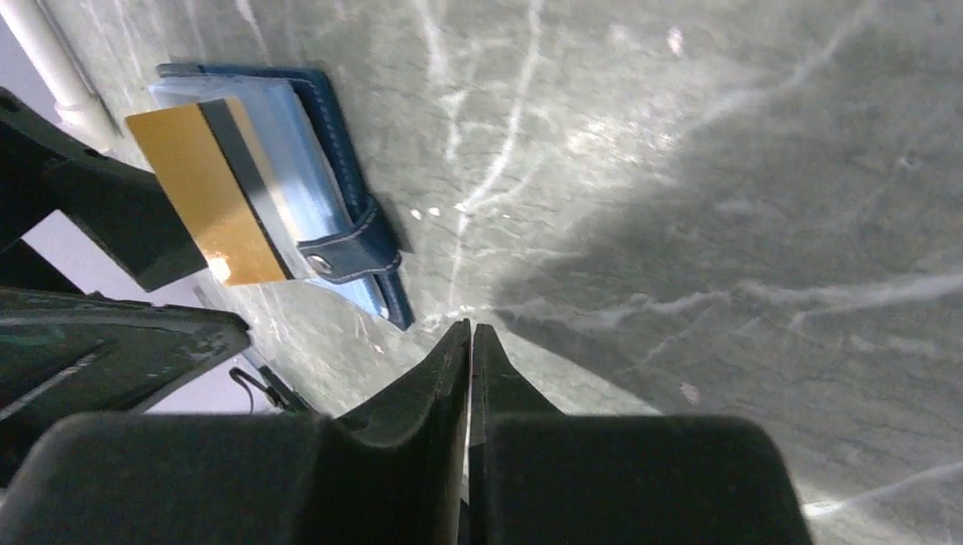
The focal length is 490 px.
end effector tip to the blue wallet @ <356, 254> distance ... 5.4cm
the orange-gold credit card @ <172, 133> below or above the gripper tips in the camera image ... above
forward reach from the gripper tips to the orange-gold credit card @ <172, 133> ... 8.1cm
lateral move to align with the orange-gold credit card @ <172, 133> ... 11.9cm left
